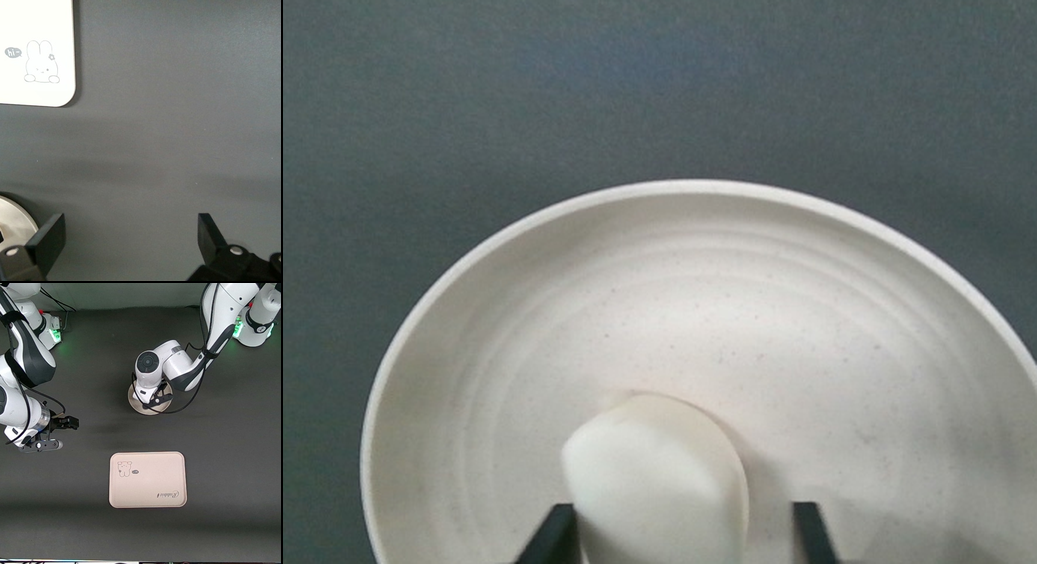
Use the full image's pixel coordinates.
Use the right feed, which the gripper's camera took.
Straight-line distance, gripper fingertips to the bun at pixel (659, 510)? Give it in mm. 26mm.
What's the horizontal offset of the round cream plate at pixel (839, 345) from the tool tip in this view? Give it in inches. It's 1.7in to the right.
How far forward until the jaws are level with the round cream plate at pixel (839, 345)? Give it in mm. 8mm forward.
